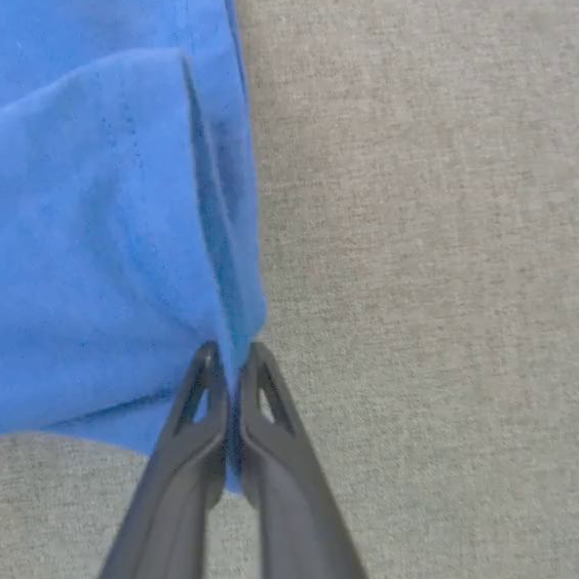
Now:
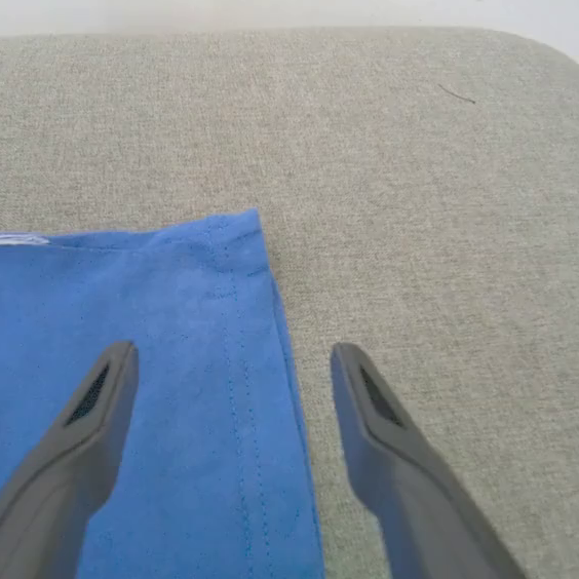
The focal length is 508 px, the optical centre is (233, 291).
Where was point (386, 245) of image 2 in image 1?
out of view
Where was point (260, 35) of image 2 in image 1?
out of view
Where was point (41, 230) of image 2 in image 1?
out of view
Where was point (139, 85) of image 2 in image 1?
out of view
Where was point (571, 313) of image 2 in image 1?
out of view
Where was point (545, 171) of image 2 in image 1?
out of view
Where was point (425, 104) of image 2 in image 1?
out of view
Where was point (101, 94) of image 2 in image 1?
out of view
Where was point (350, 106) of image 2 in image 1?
out of view
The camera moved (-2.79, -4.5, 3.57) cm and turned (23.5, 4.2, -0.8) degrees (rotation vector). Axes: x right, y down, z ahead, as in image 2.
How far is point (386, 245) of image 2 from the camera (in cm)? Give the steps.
Match in image 1: out of view, so can't triangulate
Estimated depth ≈ 19.7 cm
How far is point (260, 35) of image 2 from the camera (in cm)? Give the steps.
Match in image 1: out of view, so can't triangulate
Estimated depth ≈ 30.2 cm
